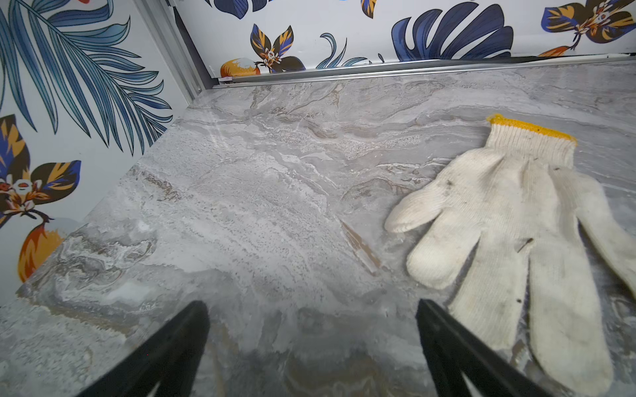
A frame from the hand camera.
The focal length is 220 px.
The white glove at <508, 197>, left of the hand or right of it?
right

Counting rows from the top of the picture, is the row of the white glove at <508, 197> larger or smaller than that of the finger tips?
smaller

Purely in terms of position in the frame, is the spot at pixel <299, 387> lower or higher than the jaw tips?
lower

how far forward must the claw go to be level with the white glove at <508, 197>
9.3 cm

